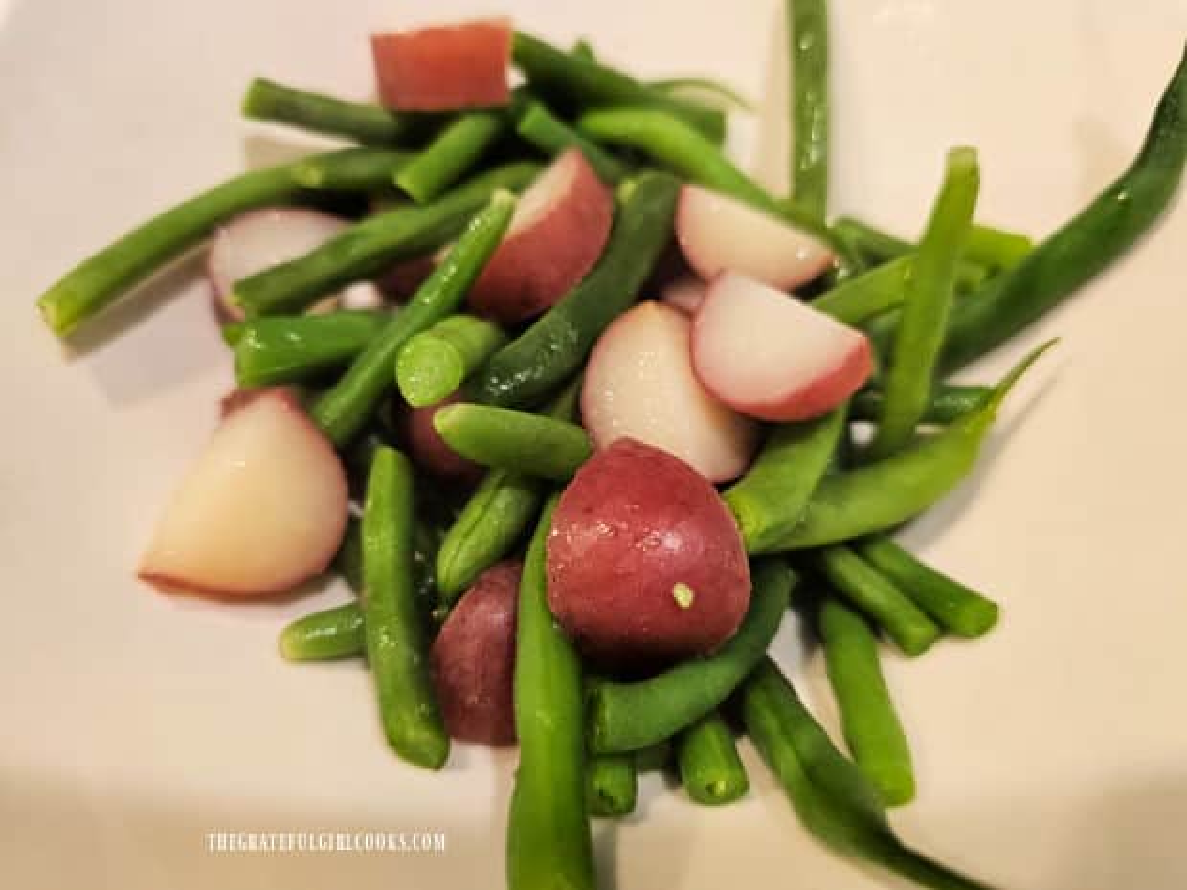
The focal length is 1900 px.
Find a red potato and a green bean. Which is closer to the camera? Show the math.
Red potato: at (646, 559), depth ≈ 29.7 cm
Green bean: at (1076, 242), depth ≈ 35.6 cm
Depths: 29.7 < 35.6
Answer: red potato
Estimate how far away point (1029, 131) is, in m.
0.385
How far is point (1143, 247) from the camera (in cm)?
35.7
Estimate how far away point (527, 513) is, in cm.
33.1
